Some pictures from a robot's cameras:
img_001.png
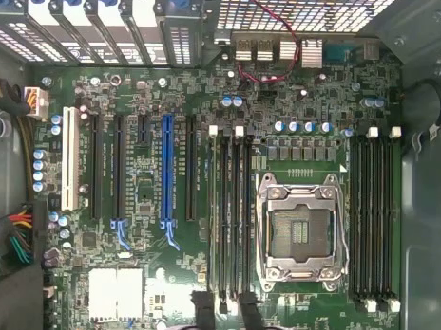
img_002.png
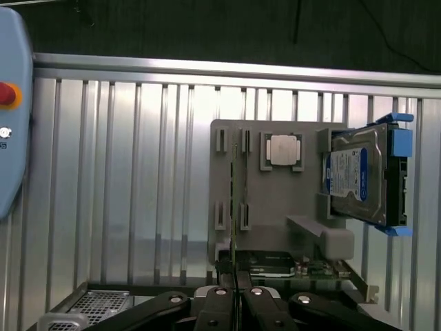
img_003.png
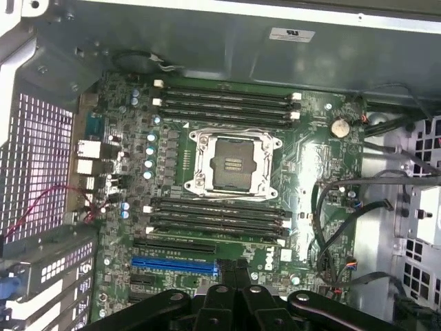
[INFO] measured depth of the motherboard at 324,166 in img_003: 302 mm
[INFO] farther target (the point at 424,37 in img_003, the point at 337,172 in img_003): the point at 337,172 in img_003
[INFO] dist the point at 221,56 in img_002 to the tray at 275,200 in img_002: 1021 mm
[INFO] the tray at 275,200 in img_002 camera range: 403 mm
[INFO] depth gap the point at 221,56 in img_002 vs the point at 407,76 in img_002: 828 mm
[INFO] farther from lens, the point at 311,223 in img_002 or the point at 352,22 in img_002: the point at 352,22 in img_002
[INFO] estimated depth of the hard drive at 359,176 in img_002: 304 mm
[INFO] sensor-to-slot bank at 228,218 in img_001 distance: 326 mm
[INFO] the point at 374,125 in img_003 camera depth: 314 mm
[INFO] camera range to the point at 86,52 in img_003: 228 mm
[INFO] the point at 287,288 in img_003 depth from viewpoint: 301 mm
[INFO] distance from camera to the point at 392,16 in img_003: 154 mm
